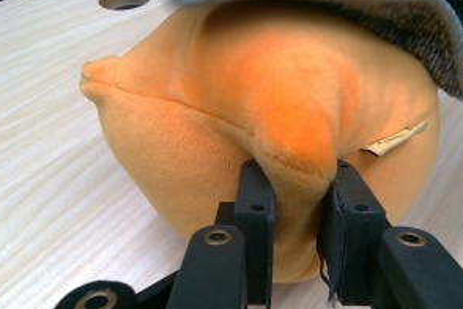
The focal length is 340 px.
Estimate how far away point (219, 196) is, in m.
0.109
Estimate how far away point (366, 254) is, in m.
0.077
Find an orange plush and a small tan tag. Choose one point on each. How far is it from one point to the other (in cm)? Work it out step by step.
Orange plush: pixel (260, 81), depth ≈ 10.7 cm
Small tan tag: pixel (399, 137), depth ≈ 10.6 cm
Gap across the image ≈ 4.6 cm
Depth gap = 10.7 - 10.6 = 0.1 cm
Total distance = √(gap across the image² + depth gap²) = √(4.6² + 0.1²) = 4.6 cm
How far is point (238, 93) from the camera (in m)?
0.100
